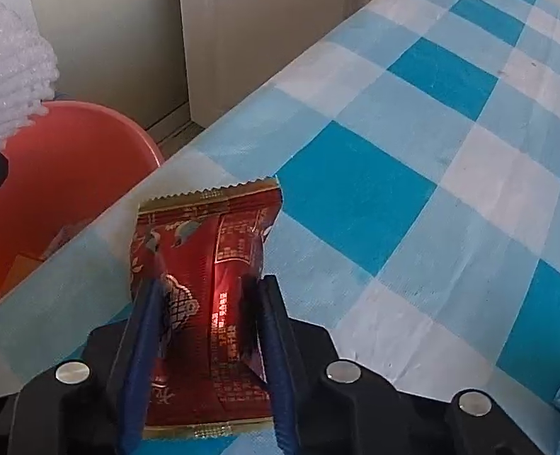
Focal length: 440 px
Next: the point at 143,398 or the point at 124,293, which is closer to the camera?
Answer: The point at 143,398
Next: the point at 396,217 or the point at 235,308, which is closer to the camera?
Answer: The point at 235,308
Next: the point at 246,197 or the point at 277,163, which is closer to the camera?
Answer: The point at 246,197
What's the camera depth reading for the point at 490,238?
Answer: 16.8cm
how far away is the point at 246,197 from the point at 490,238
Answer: 10.6cm
